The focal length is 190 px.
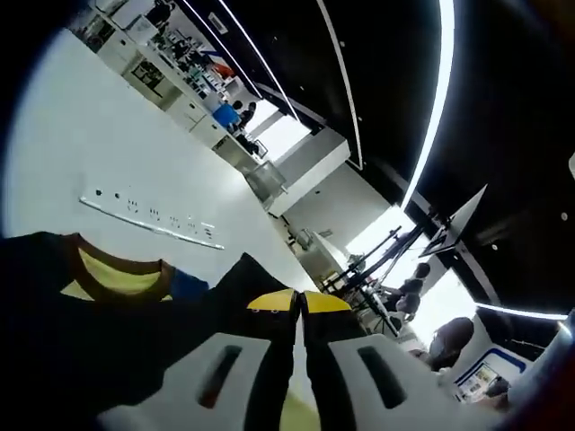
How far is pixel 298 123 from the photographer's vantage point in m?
5.318

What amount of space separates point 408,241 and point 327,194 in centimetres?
422.1

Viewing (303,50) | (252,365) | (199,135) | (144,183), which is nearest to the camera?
(252,365)

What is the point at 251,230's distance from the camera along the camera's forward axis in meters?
0.566

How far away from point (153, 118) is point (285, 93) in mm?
5175

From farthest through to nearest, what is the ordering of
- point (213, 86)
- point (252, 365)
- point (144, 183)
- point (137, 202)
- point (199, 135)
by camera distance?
point (213, 86)
point (199, 135)
point (144, 183)
point (137, 202)
point (252, 365)

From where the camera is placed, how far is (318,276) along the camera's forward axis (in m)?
2.244

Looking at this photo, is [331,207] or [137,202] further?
[331,207]

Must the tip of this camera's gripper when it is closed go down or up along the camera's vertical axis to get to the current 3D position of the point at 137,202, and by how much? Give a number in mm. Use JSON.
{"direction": "up", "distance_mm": 63}

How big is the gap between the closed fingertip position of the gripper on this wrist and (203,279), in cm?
18.7

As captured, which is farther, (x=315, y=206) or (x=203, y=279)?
(x=315, y=206)

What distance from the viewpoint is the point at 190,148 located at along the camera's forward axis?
571 millimetres

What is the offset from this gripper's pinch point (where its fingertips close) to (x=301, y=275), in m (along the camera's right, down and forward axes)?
(0.019, 0.179, 0.523)

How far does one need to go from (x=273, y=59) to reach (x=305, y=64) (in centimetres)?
110.1

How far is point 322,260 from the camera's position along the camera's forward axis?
89.83 inches

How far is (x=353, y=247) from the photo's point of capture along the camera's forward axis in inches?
175.91

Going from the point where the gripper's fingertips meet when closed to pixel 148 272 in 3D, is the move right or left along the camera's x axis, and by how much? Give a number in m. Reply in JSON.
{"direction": "left", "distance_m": 0.166}

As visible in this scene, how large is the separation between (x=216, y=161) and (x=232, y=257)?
0.550m

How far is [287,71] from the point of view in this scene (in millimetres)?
3531

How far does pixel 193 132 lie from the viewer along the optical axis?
1759mm

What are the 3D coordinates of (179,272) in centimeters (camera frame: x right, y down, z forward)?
(-15.1, 7.9, 19.9)

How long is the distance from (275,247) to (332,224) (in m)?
4.238

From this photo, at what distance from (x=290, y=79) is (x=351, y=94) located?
1.964 metres

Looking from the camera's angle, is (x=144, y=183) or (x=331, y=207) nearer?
(x=144, y=183)

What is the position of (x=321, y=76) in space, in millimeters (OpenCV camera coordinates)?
(467, -2570, 2956)

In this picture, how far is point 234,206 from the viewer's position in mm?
579

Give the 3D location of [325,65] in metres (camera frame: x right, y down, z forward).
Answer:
(0.504, -2.546, 2.566)
